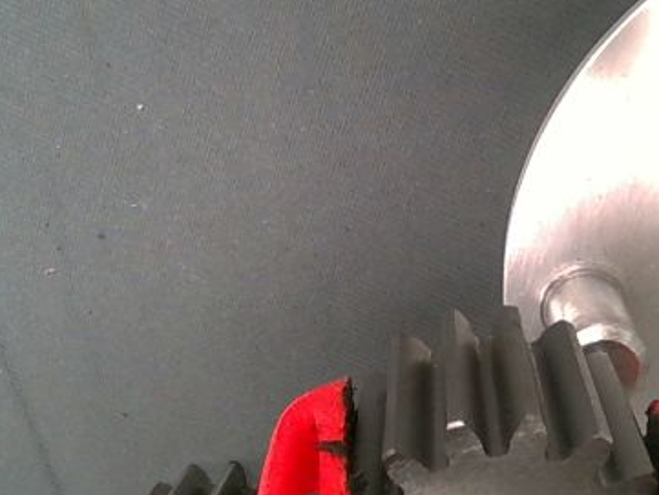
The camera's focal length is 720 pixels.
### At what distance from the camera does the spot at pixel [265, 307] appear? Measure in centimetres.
15.6 centimetres

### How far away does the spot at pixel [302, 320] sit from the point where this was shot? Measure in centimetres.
15.5 centimetres

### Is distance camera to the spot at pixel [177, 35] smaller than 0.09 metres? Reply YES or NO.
NO

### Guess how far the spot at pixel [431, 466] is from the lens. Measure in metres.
0.076 metres

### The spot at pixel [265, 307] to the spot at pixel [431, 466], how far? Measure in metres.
0.085 metres

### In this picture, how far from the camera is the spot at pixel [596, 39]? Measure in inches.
5.0 inches

